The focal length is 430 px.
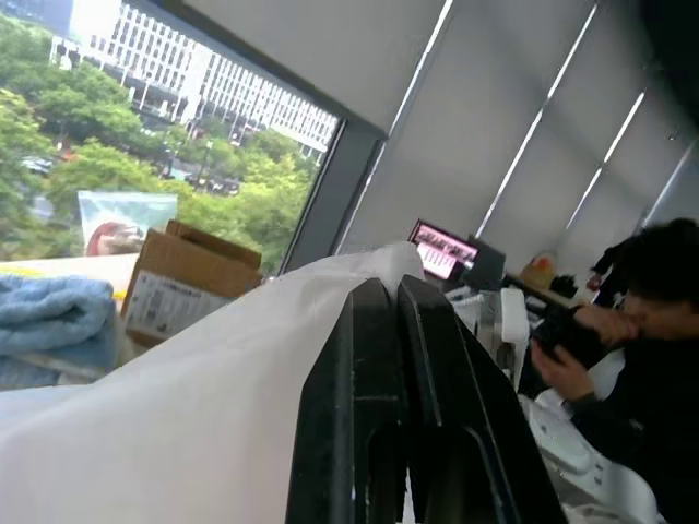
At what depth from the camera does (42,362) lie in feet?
1.18

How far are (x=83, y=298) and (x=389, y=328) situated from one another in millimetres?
392

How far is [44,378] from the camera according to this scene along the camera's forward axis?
35.5 cm

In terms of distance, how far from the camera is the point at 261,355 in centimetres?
10.3

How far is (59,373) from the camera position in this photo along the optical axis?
1.193ft

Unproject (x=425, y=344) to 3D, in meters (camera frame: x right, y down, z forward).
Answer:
(0.012, 0.013, 0.069)

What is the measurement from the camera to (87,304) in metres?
0.38

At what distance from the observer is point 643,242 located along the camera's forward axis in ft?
3.06

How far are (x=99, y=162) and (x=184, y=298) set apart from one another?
571mm

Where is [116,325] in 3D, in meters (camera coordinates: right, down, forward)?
(-0.222, 0.060, 0.411)

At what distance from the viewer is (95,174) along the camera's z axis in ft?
2.94

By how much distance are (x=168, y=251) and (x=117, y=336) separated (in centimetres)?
11.3

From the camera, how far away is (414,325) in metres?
0.07

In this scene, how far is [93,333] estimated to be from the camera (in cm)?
38.1

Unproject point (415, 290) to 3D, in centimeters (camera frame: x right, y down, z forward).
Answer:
(1.4, 0.5, 8.7)

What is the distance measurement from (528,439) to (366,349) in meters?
0.03

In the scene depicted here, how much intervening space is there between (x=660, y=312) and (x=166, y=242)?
0.99 m
